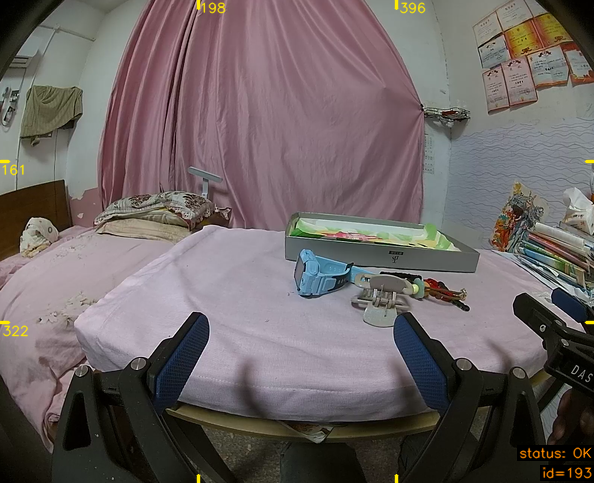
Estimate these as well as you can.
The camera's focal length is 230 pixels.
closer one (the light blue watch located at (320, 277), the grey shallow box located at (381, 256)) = light blue watch
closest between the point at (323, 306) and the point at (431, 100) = point at (323, 306)
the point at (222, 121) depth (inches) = 49.5
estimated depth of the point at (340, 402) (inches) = 4.9
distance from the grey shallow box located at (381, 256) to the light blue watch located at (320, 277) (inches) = 5.5
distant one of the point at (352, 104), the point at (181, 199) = point at (352, 104)
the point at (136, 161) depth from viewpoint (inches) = 52.4
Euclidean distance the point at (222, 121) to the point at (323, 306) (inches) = 55.3
